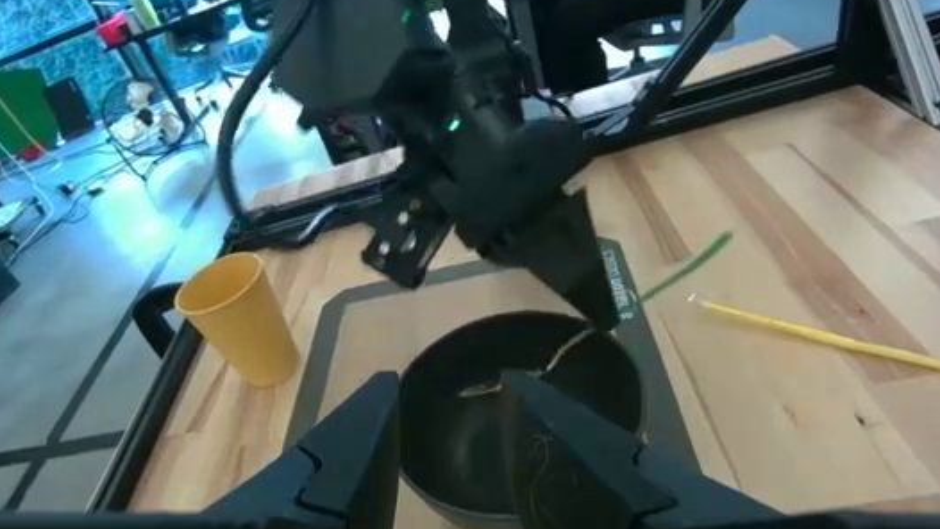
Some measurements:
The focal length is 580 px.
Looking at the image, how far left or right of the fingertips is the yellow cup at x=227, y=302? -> Left by 15.3 centimetres
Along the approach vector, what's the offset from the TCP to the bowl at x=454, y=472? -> 22.7 centimetres
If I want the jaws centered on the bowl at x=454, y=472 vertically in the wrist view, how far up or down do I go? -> Down by 18.4 centimetres
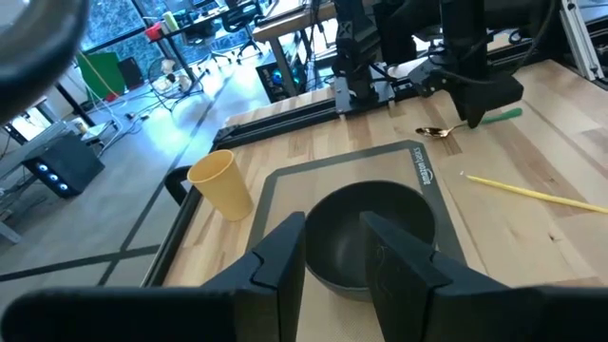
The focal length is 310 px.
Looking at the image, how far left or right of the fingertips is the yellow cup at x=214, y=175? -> Left by 16.9 centimetres
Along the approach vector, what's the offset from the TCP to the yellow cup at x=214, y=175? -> 39.6 centimetres
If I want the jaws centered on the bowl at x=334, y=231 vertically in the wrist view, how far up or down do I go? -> Down by 15.2 centimetres
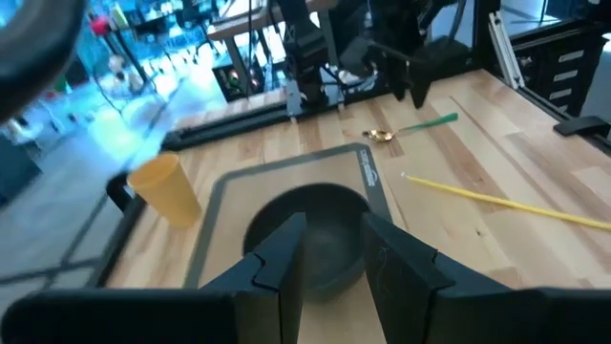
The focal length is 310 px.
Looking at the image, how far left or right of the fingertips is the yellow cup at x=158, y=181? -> Left by 23.3 centimetres
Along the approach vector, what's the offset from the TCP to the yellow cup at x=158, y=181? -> 32.7 centimetres
